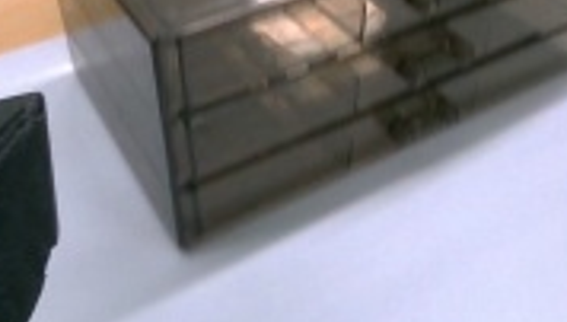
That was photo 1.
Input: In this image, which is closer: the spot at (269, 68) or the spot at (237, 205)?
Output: The spot at (269, 68)
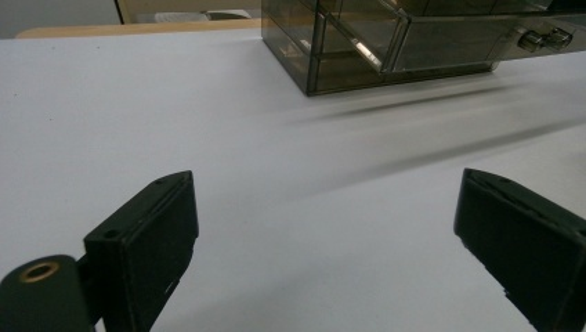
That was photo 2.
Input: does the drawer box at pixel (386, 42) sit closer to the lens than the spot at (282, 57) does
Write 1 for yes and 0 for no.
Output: 1
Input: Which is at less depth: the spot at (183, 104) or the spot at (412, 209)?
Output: The spot at (412, 209)
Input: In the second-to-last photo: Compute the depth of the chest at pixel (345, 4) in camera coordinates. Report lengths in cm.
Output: 24.2 cm
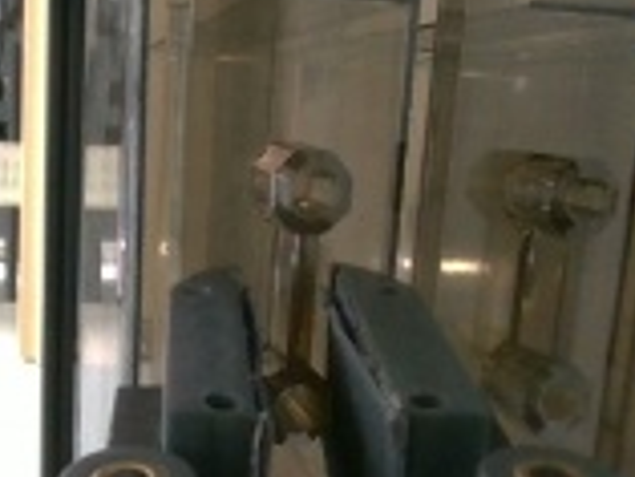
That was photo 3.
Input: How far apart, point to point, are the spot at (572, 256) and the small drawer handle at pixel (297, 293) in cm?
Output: 3.1 cm
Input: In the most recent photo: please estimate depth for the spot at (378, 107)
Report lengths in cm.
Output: 9.6 cm
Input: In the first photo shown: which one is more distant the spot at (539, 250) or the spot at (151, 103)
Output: The spot at (539, 250)
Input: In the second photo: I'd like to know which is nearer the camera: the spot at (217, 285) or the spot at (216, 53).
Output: The spot at (217, 285)
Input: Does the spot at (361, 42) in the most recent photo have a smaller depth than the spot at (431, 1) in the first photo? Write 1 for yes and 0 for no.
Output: 1
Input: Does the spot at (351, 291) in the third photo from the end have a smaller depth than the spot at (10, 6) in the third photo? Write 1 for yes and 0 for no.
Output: 1
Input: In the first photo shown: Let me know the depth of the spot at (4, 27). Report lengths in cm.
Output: 41.3 cm
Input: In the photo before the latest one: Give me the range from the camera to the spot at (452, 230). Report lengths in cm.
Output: 17.2 cm
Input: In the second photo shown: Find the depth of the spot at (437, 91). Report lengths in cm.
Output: 29.3 cm
